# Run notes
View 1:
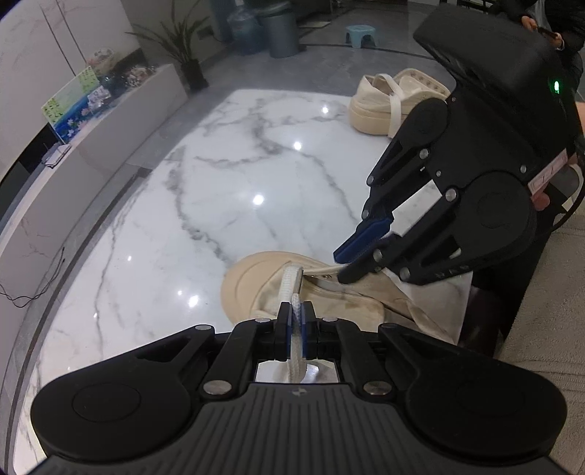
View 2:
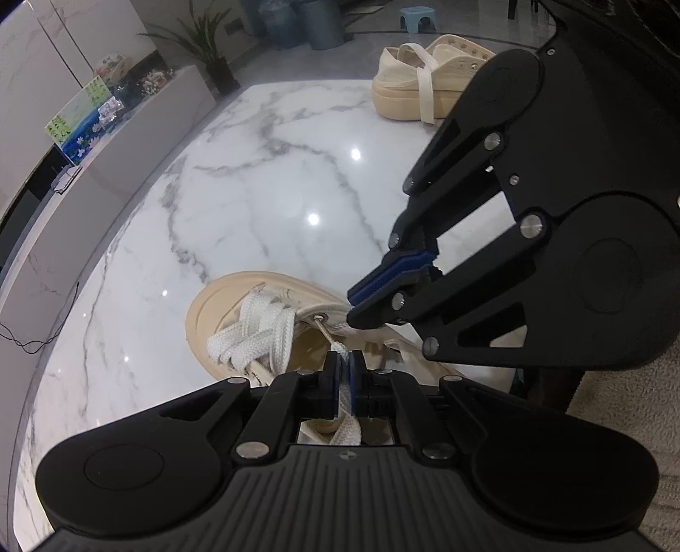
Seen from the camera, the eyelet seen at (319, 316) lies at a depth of 176 millimeters.
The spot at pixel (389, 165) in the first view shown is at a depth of 181 millimeters.
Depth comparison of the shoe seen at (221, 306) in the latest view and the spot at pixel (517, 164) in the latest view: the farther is the shoe seen at (221, 306) in the latest view.
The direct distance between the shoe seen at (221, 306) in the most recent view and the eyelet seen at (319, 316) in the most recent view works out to 96 millimeters.
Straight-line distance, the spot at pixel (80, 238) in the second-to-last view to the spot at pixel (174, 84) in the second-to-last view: 1076 millimeters.
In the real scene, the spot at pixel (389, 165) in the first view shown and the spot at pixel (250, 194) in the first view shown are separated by 264 millimeters, point to point.
